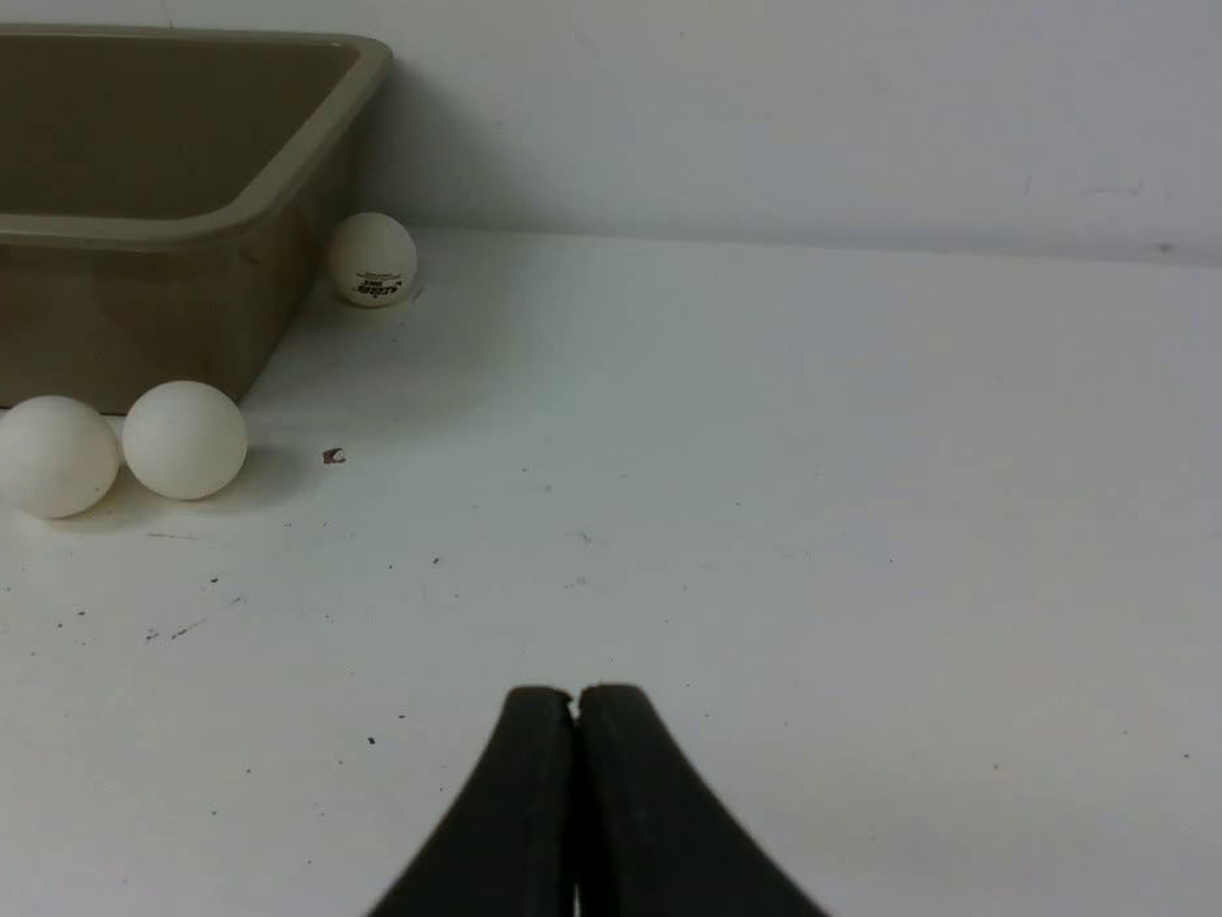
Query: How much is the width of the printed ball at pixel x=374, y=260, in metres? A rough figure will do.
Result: roughly 0.04 metres
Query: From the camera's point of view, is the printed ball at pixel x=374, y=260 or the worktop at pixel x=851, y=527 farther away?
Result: The more distant is the printed ball.
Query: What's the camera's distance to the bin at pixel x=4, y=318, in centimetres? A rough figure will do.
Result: The camera is 42 centimetres from the bin at pixel x=4, y=318.
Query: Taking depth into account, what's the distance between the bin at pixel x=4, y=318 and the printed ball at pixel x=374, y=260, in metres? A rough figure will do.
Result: The distance is about 0.15 metres.
